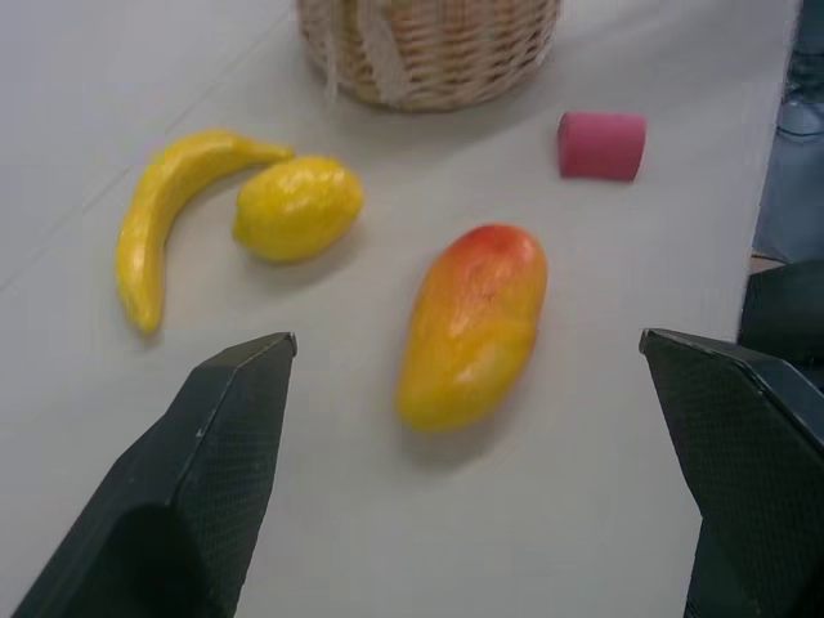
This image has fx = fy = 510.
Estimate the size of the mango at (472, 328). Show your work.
Actual size ≈ 9.9 cm
Opposite edges: (450, 428), (496, 224)
Size in pixels = √((496 - 450)² + (428 - 224)²) = 209 px
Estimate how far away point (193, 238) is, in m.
0.289
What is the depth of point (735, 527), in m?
0.071
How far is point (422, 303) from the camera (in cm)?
23.6
